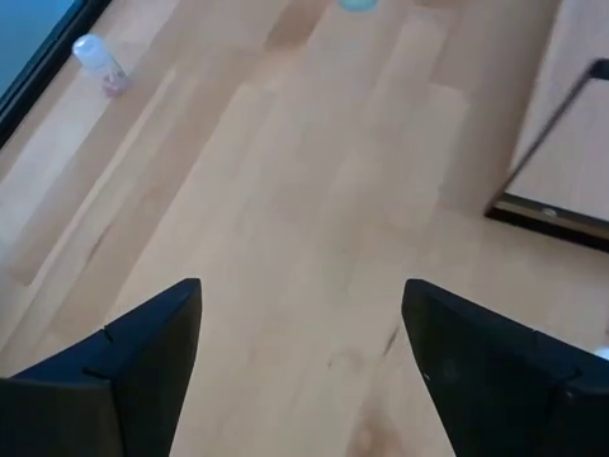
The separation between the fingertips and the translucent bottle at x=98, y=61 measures 17.3 in.
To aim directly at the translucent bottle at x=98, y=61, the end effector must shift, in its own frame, up.
